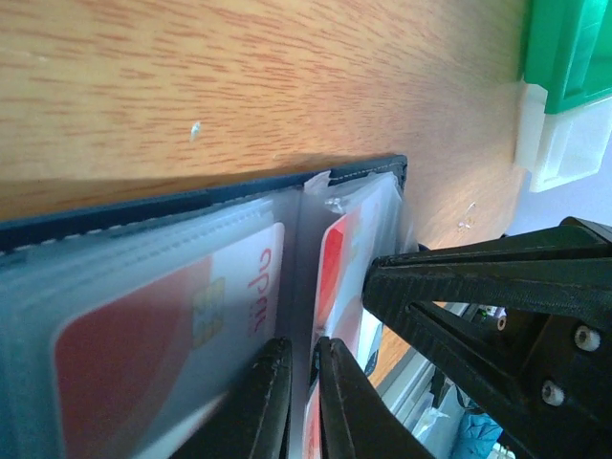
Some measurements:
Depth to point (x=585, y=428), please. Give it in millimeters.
It's roughly 107 millimeters from the lens.
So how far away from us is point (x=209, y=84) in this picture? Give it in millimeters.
68 millimeters from the camera.
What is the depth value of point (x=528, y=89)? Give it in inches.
Somewhere near 13.5 inches.
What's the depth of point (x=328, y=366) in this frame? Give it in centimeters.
About 7.8 centimeters.
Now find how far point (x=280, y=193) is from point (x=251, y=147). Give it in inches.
Roughly 0.5 inches in a straight line.
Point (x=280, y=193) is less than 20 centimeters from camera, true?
yes
